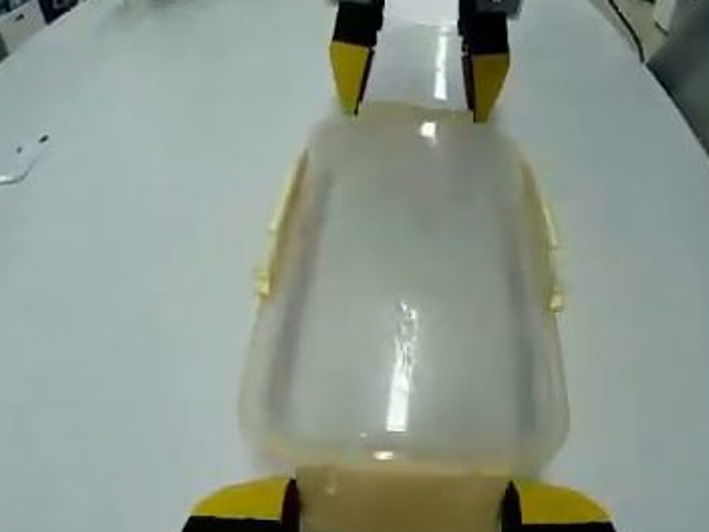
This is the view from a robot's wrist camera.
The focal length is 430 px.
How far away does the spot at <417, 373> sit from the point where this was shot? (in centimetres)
15.3
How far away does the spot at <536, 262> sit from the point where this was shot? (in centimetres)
18.0
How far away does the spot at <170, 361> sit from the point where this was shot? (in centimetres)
17.6
